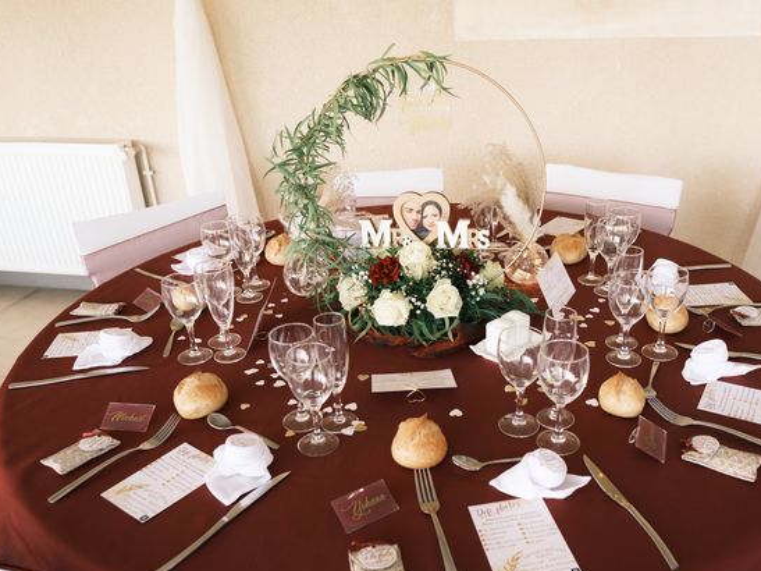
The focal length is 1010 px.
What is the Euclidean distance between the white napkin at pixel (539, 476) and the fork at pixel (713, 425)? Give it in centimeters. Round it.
26cm.
